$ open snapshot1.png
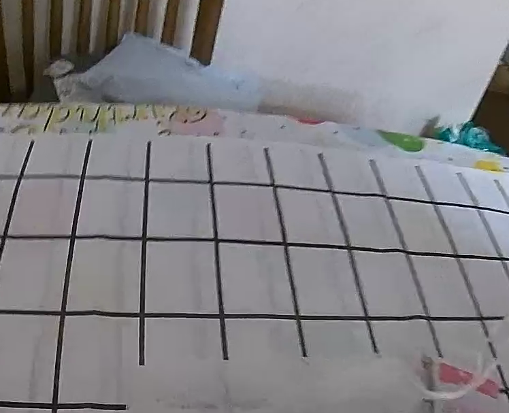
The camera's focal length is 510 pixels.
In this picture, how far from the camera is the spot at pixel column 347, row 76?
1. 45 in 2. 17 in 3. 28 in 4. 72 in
1
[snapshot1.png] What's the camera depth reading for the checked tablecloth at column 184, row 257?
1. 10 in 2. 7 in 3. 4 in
1
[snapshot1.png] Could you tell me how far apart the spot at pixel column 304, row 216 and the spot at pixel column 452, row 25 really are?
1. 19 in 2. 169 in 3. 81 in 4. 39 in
4
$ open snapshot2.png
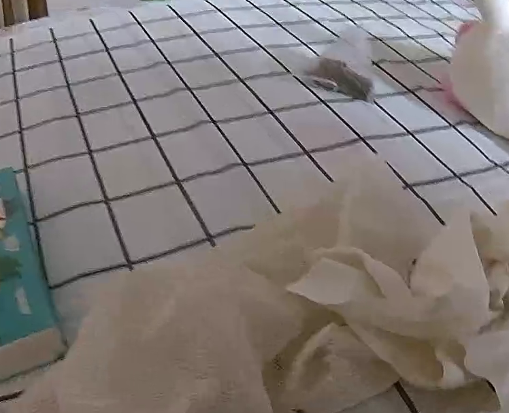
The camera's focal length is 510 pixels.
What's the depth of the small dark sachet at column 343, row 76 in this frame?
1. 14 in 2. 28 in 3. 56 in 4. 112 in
1
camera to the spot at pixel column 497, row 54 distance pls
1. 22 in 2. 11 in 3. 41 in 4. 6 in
2
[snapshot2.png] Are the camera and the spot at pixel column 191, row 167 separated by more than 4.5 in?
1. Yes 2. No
1
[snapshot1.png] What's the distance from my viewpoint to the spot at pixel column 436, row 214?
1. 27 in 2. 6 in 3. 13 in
3
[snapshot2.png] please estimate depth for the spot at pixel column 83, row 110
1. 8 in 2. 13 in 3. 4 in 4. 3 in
2
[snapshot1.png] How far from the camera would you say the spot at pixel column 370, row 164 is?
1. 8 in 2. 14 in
2
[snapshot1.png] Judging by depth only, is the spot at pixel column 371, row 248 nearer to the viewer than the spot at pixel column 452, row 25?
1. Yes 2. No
1
